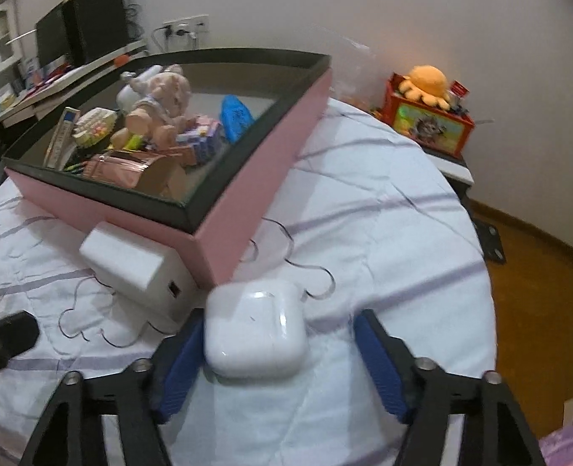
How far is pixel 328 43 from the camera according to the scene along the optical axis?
0.807 m

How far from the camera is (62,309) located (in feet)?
0.357

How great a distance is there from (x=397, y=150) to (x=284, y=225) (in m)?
0.130

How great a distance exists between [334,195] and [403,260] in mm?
60

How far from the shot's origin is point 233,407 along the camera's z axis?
0.088 meters

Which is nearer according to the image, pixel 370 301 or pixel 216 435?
pixel 216 435

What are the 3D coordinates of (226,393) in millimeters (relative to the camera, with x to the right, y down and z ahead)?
(-25, 67, 92)

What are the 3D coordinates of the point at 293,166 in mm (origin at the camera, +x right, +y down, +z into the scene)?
(5, -48, 184)

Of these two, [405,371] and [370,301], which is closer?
[405,371]

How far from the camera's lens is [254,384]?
9.5 centimetres

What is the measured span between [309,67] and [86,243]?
0.250 meters

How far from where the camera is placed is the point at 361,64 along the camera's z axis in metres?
0.758

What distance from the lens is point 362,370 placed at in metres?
0.098

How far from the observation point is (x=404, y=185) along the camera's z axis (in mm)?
174

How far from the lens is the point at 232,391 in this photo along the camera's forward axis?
9.2cm

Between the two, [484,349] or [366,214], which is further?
[366,214]

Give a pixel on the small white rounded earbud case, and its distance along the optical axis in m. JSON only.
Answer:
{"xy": [256, 330], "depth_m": 0.094}

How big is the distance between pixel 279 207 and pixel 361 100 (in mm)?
951
